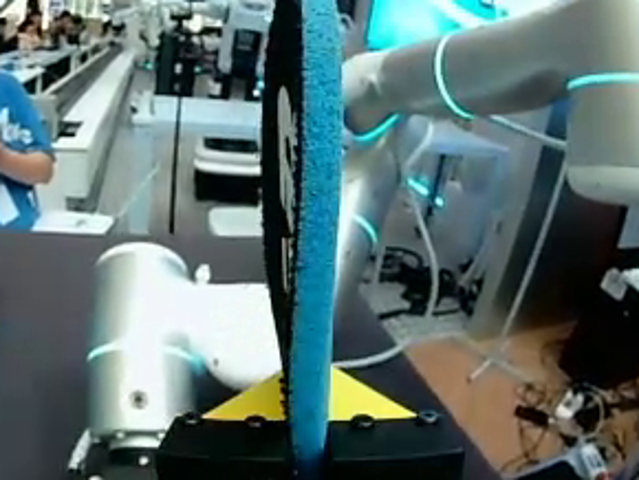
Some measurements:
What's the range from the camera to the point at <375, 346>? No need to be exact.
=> around 73 cm
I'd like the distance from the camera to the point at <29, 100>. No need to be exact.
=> around 117 cm
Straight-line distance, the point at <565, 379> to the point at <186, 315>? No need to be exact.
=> around 204 cm
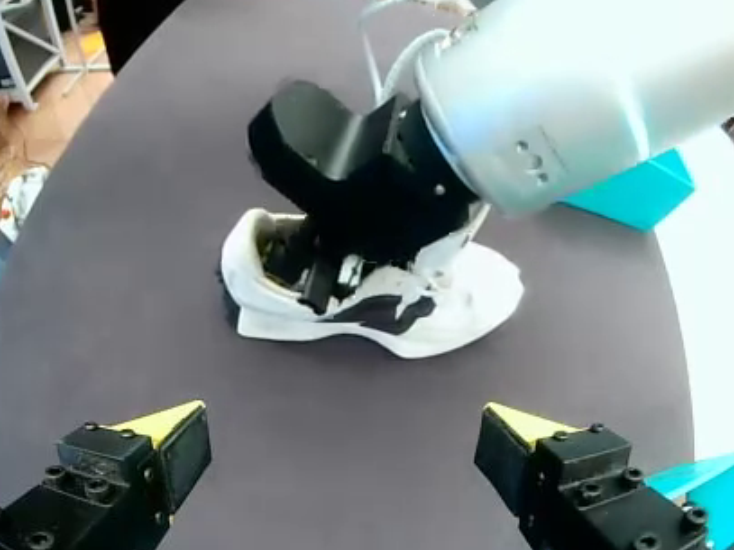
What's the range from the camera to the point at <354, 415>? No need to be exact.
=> around 33 cm
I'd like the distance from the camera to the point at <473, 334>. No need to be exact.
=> around 35 cm
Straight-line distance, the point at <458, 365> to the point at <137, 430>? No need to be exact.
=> around 33 cm
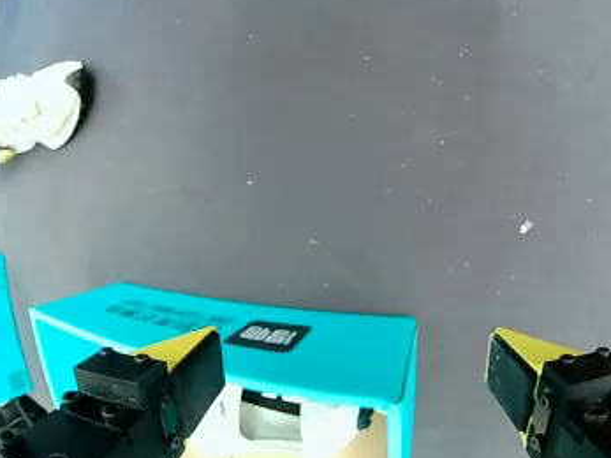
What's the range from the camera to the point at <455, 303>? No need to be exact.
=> around 30 cm
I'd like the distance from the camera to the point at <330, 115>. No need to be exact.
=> around 32 cm
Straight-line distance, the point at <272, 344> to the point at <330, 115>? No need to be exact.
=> around 20 cm
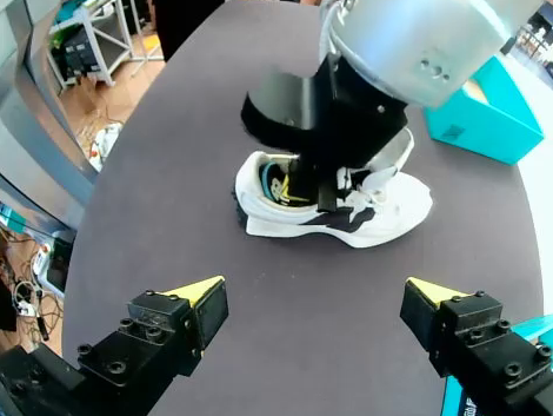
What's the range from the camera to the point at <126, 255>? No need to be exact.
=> around 33 cm
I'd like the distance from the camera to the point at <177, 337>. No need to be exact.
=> around 7 cm
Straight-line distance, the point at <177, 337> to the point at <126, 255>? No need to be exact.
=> around 33 cm
